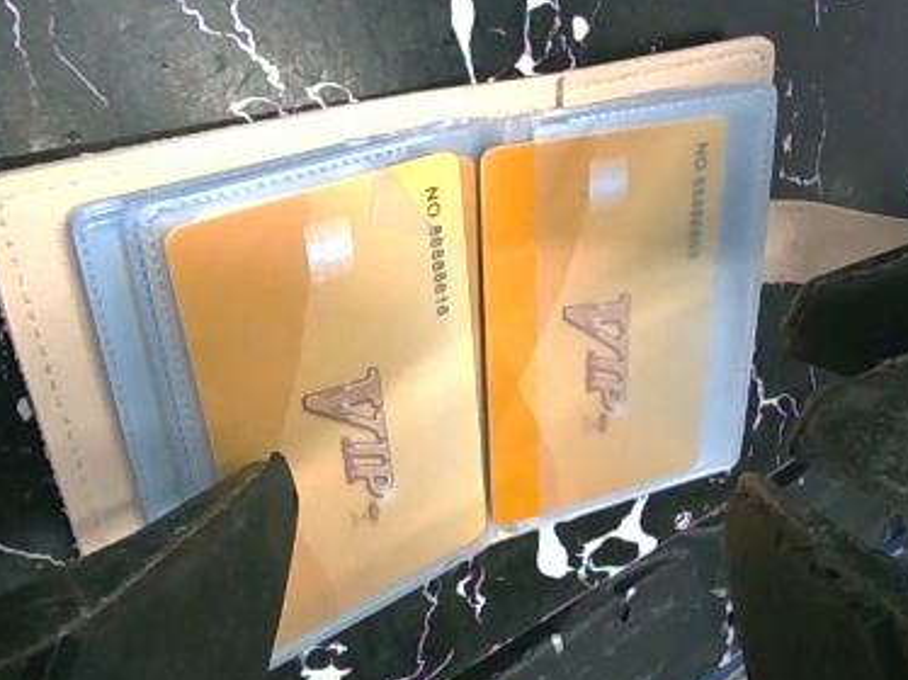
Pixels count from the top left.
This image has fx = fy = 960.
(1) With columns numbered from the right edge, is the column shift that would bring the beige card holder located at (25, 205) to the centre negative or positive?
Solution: negative
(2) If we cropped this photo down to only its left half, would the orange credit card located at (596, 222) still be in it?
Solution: no
